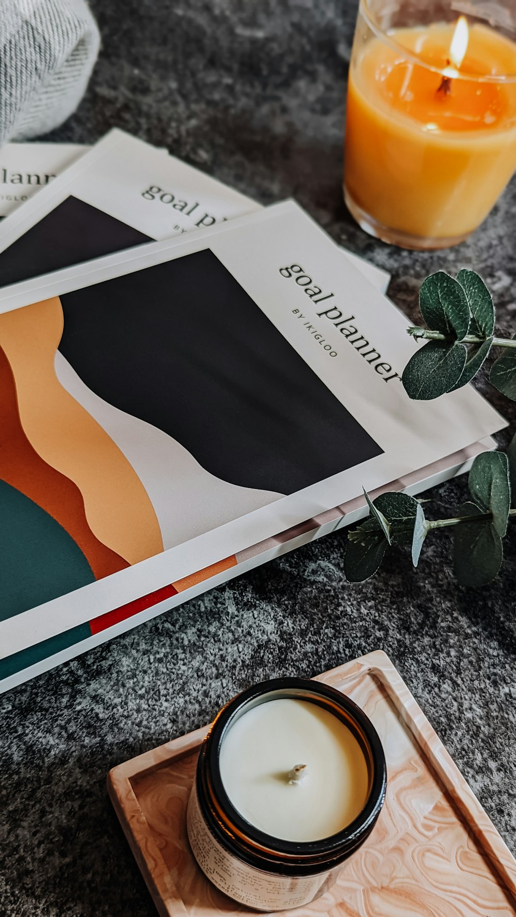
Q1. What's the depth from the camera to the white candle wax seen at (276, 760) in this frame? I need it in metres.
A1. 0.377

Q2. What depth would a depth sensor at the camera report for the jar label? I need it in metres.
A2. 0.366

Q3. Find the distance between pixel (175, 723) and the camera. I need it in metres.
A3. 0.455

